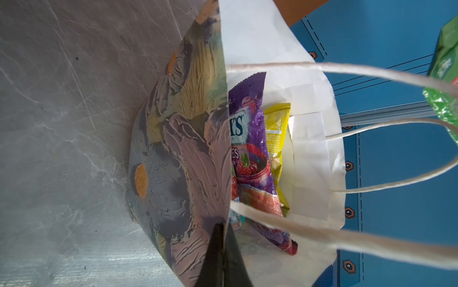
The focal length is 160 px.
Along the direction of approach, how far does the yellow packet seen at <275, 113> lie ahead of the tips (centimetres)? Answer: Estimated 16.4 cm.
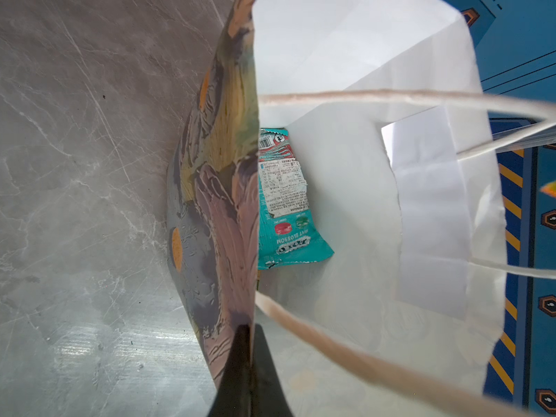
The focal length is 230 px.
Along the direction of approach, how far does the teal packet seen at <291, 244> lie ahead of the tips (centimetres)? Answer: Estimated 14.8 cm.
